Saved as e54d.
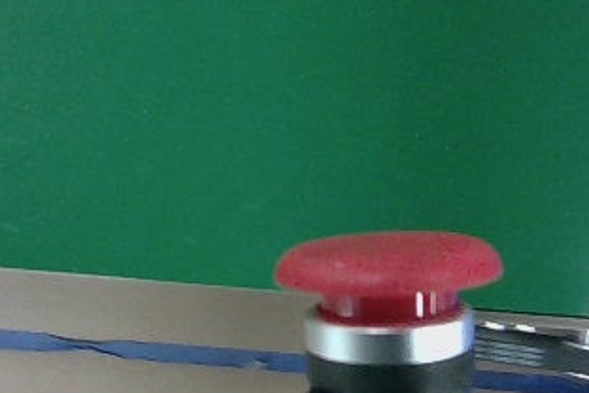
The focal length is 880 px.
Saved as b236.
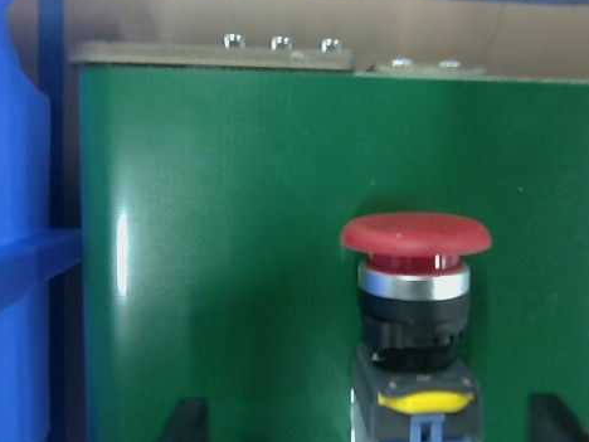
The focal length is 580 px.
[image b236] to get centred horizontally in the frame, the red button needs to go left.
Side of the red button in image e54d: right.
